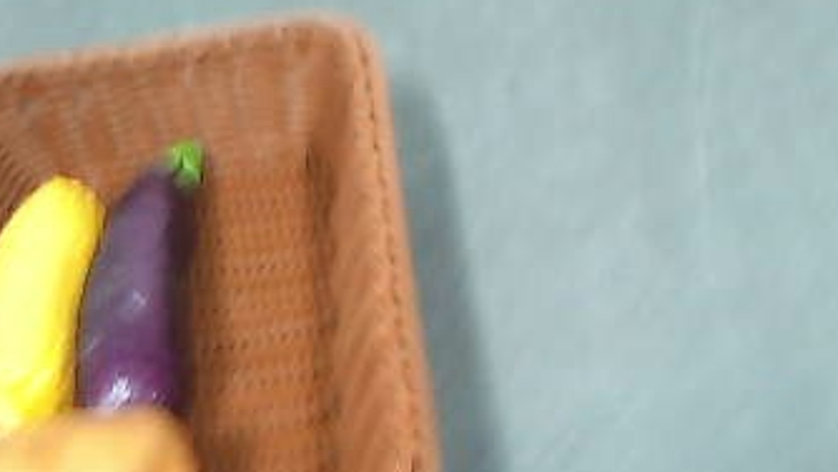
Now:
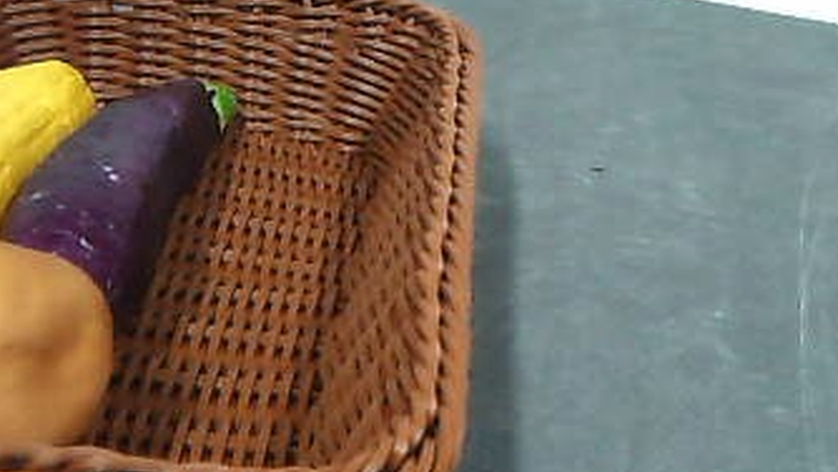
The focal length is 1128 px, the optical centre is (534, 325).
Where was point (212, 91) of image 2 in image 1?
[180, 154]
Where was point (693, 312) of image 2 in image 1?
[612, 216]
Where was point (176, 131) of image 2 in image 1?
[170, 224]
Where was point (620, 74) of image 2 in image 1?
out of view
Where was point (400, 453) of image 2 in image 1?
out of view
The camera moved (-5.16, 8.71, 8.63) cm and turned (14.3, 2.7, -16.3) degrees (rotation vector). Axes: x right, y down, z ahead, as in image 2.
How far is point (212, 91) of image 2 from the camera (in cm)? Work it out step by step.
Same point in image 1: (180, 154)
Lens distortion: small
Corrected for the turn = (180, 154) rotated by (-14.3, -2.7, 16.3) degrees = (151, 333)
Shift in y = 333 - 91 = 242 px
Pixels from centre = 333 - 325 = 8 px
Depth = (focal length · move down - pixels from centre · move ahead) / shift = (1128 · 8.71 - 8 · 8.63) / 242 = (9824.88 - 69.04) / 242 = 9755.84 / 242 = 40.3 cm
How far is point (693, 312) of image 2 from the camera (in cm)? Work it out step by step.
Same point in image 1: (612, 216)
Lens distortion: small
Corrected for the turn = (612, 216) rotated by (-14.3, -2.7, 16.3) degrees = (547, 514)
Shift in y = 514 - 312 = 202 px
Pixels from centre = 514 - 325 = 189 px
Depth = (focal length · move down - pixels from centre · move ahead) / shift = (1128 · 8.71 - 189 · 8.63) / 202 = (9824.88 - 1631.07) / 202 = 8193.81 / 202 = 40.6 cm
